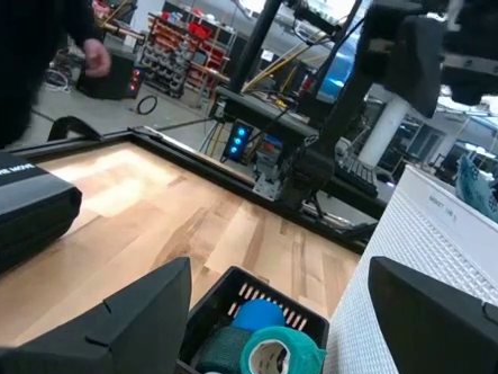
Prompt: find the forward offset of the teal roll at (283,358) from the fingertips along the gripper's axis
(in cm) Leave out the unit.
Response: 11.2

Prompt: wrist cam: the teal roll at (283,358) above or below the jaws' center line, how far
(in cm) Leave out the unit. Positive means down.
Response: 13.7

